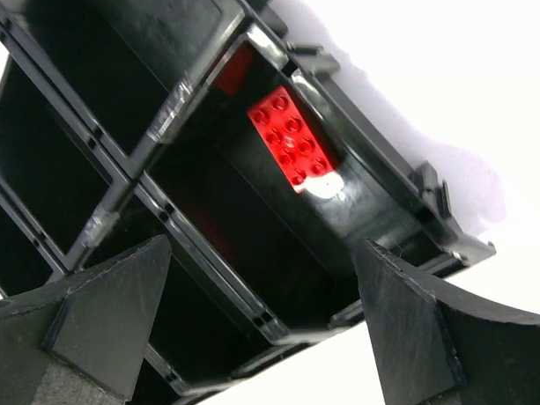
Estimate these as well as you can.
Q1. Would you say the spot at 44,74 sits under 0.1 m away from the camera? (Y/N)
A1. N

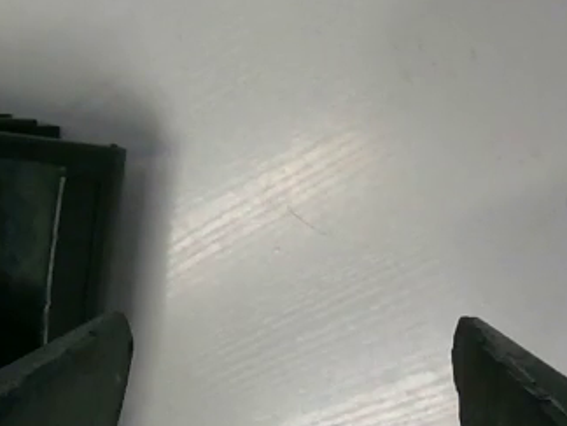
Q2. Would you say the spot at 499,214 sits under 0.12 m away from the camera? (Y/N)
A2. N

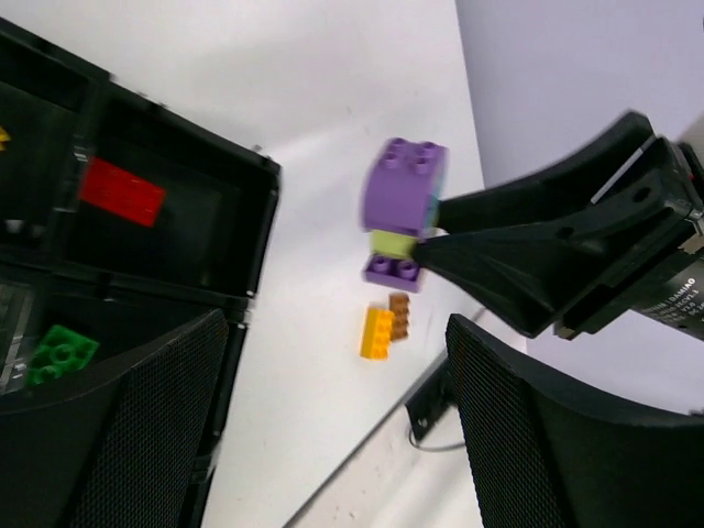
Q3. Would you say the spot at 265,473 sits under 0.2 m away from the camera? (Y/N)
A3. N

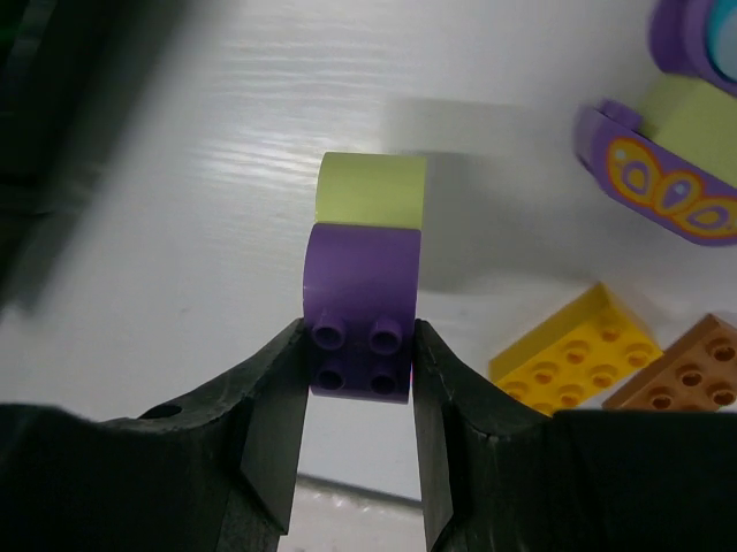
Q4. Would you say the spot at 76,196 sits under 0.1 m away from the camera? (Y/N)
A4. N

